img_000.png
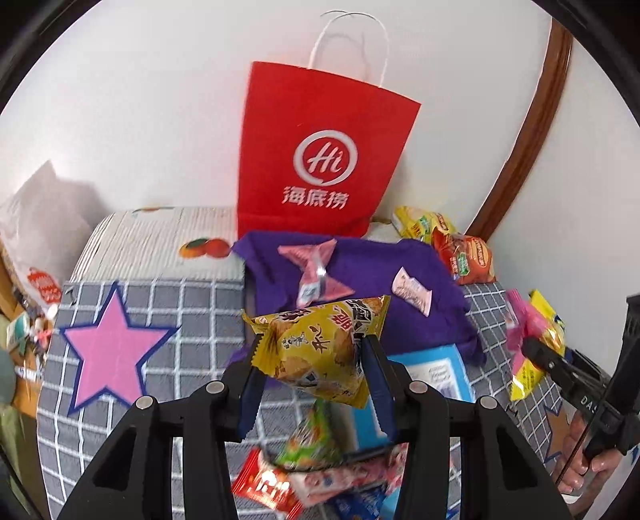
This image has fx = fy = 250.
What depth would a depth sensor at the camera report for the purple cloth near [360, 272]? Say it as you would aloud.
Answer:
thirty-nine centimetres
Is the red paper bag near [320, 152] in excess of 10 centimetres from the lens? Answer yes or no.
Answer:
yes
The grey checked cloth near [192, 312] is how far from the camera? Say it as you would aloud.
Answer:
twenty-seven centimetres
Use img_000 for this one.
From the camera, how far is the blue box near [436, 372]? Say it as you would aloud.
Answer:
twenty-three centimetres
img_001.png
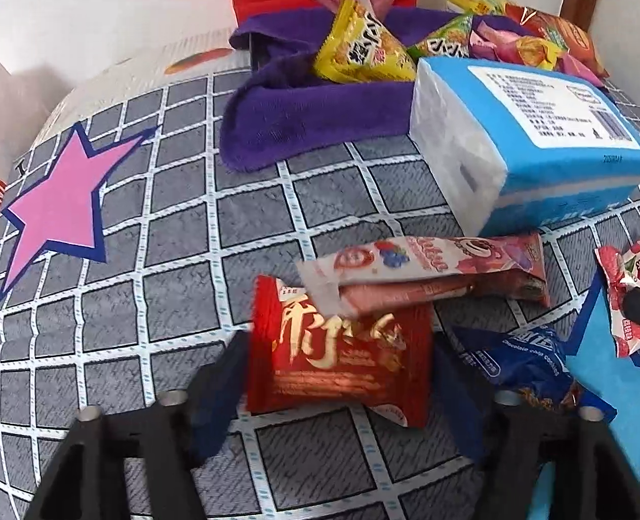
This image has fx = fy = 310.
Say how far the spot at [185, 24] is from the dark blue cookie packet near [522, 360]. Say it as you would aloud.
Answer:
fifty-two centimetres
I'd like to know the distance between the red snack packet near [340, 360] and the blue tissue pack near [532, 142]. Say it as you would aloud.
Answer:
eleven centimetres
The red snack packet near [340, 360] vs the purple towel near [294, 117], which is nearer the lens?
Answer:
the red snack packet
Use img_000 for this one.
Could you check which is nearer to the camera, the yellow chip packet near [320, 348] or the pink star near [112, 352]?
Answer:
the yellow chip packet
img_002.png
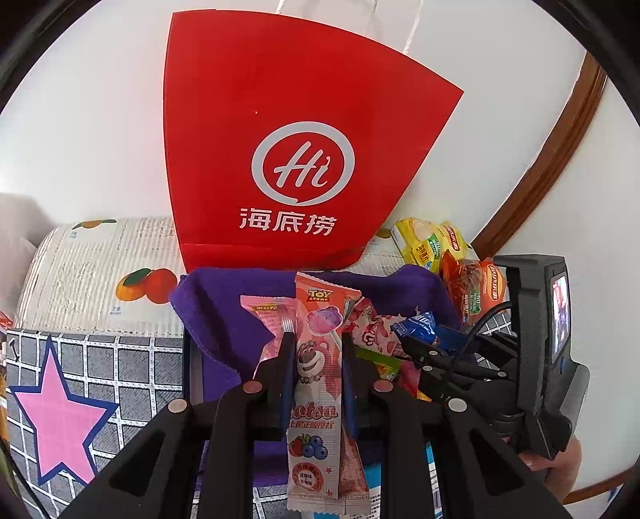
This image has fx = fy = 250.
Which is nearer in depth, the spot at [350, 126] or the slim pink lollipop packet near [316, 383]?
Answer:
the slim pink lollipop packet near [316, 383]
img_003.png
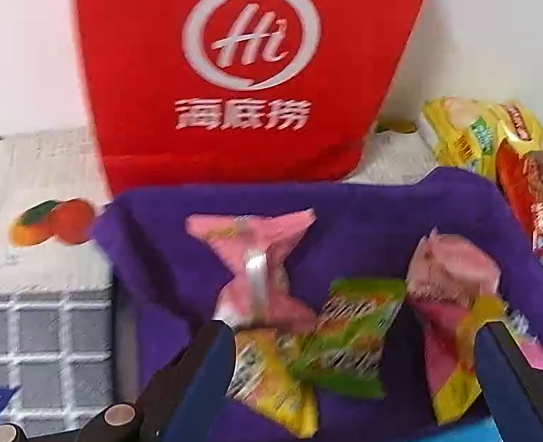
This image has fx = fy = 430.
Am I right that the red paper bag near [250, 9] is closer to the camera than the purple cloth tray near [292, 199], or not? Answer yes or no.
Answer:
yes
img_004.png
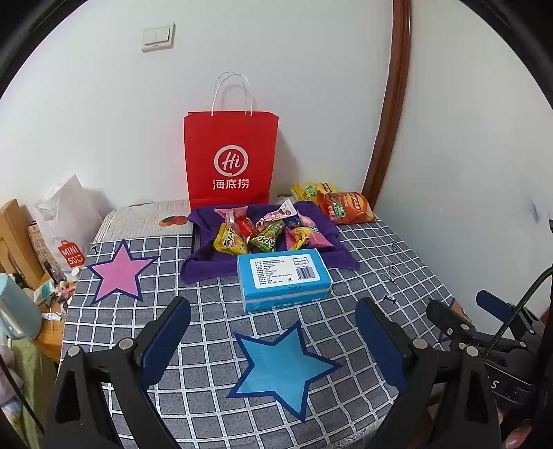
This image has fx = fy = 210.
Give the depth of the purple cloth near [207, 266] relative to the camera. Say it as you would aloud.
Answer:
thirty-nine centimetres
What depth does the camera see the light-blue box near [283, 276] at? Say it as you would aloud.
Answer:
thirty-five centimetres
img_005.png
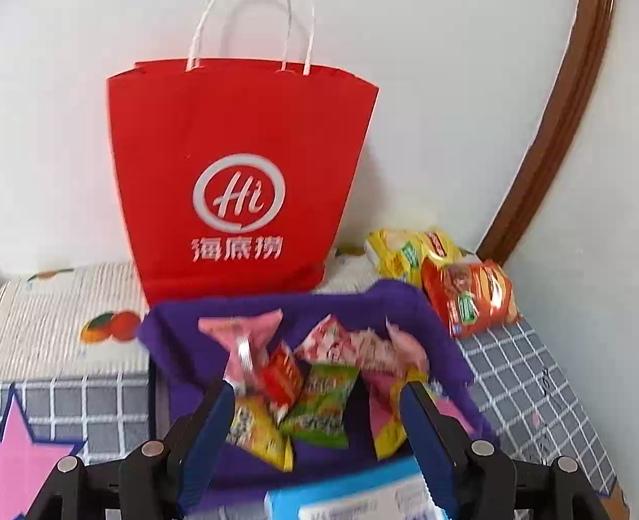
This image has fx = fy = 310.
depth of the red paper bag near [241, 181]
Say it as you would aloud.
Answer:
twenty-seven centimetres
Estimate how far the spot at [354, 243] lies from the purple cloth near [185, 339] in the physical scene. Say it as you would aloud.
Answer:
thirty-two centimetres
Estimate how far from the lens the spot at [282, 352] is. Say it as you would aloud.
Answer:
twenty-seven centimetres
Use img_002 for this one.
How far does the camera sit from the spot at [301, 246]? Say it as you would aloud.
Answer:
twenty-seven centimetres
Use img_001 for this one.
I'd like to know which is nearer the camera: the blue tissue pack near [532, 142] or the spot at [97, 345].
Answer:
the blue tissue pack near [532, 142]
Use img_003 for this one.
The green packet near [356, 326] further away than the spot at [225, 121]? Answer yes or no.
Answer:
no
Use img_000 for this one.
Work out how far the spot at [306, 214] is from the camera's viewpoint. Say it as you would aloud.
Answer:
thirty-seven centimetres
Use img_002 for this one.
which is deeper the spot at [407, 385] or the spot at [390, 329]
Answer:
the spot at [390, 329]
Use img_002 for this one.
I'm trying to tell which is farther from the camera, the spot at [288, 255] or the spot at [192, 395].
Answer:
the spot at [288, 255]
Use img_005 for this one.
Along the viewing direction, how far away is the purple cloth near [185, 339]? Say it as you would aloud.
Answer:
thirty-one centimetres
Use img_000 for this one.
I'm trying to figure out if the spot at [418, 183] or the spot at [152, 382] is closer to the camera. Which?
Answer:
the spot at [152, 382]
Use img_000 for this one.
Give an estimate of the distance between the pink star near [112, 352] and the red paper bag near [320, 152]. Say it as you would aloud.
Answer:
thirty-six centimetres
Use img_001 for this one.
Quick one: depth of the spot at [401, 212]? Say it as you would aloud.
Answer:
fifteen centimetres
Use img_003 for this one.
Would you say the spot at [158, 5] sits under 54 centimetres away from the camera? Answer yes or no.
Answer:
yes
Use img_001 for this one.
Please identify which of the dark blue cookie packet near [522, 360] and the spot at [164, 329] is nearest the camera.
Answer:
the dark blue cookie packet near [522, 360]
